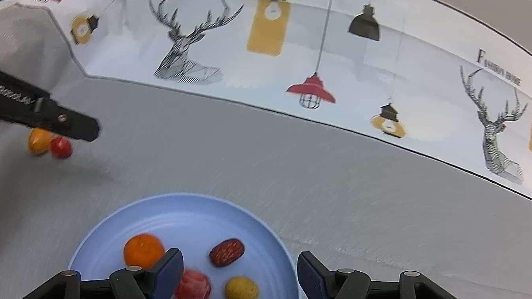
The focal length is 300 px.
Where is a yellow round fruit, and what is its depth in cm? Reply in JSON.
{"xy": [241, 290], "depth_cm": 22.7}
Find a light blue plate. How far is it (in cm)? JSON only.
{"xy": [283, 250], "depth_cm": 24.9}
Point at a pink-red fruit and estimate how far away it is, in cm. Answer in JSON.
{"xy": [195, 288], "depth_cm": 21.9}
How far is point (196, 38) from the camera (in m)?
0.50
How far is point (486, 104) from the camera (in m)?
0.40
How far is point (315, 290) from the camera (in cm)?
9.7
